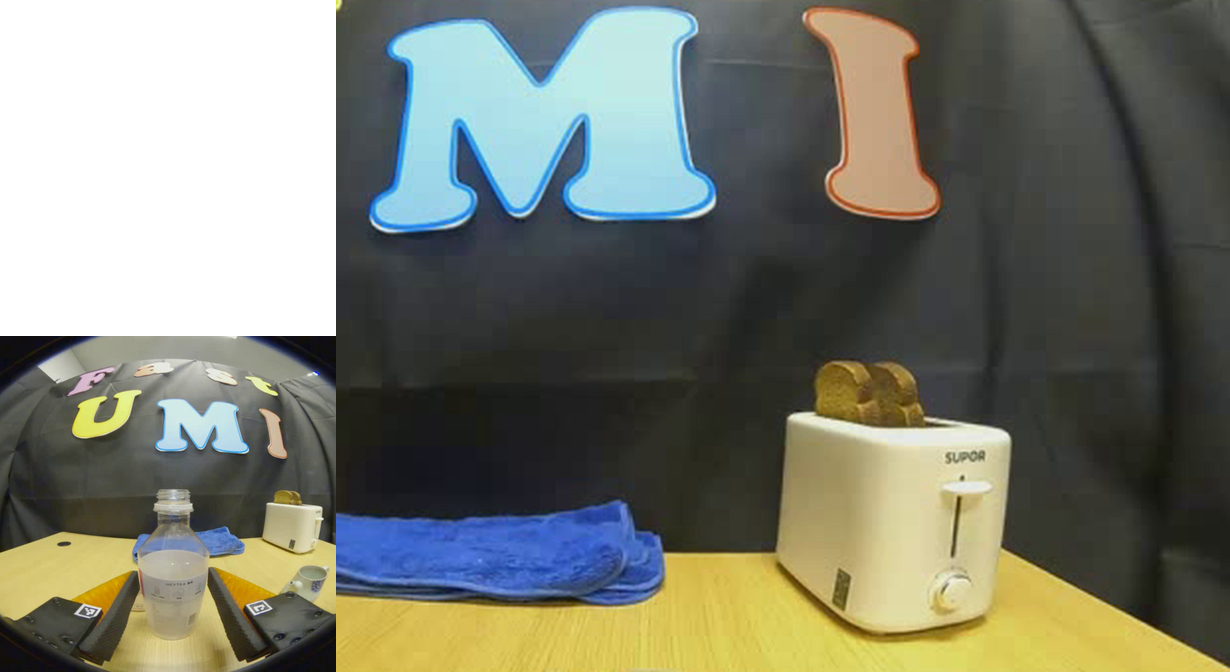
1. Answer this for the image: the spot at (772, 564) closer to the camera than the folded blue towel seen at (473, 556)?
No
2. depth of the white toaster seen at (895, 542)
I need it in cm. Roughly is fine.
42 centimetres
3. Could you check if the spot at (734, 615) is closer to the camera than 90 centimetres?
Yes
